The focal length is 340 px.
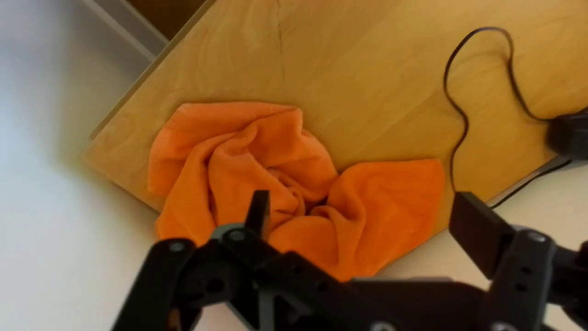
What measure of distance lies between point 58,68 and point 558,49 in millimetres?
820

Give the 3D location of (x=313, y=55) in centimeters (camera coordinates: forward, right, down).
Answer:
(40.8, 2.2, -13.5)

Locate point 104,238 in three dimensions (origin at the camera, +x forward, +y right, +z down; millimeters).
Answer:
(490, -278, 104)

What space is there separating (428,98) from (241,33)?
9.88 inches

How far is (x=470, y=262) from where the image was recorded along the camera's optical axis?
517mm

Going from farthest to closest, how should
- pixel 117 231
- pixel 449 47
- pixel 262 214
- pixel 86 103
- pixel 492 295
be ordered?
pixel 86 103 > pixel 117 231 > pixel 449 47 > pixel 262 214 > pixel 492 295

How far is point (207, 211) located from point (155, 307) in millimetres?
338

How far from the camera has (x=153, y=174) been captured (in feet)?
1.53

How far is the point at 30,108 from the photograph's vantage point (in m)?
0.54

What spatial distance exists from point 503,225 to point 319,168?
319 millimetres

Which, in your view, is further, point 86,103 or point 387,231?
point 86,103

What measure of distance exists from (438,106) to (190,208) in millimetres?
346

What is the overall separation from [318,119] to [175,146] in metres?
0.19

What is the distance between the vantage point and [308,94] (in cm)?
43.2

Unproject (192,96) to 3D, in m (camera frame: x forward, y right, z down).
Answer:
(0.430, -0.132, -0.089)

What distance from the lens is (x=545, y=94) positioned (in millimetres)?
449

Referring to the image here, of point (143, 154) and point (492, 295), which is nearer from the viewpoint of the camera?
point (492, 295)

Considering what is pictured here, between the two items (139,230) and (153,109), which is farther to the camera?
(139,230)

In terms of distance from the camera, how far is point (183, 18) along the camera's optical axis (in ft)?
3.53

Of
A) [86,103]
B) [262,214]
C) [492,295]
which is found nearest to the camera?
[492,295]

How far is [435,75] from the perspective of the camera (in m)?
0.43

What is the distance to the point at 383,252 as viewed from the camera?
45.5 centimetres

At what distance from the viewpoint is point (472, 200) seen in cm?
14.4
